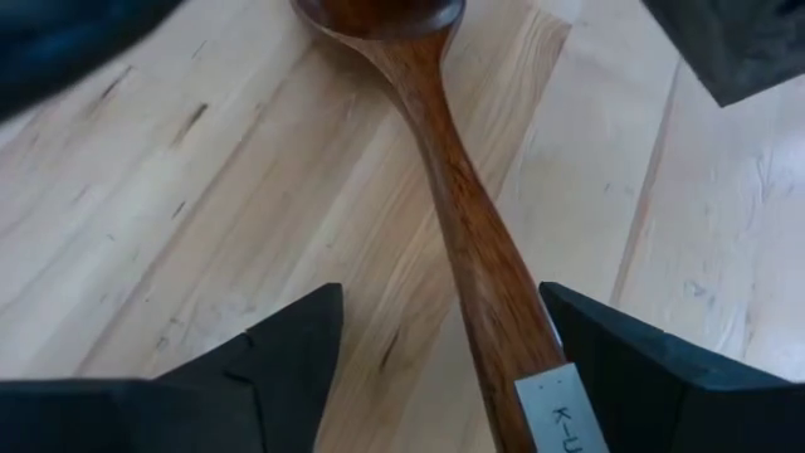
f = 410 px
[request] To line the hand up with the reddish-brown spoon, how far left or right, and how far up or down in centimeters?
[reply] 1.2 centimeters to the left; 7.0 centimeters up
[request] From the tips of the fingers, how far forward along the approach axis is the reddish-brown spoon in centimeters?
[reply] 3.5 centimeters
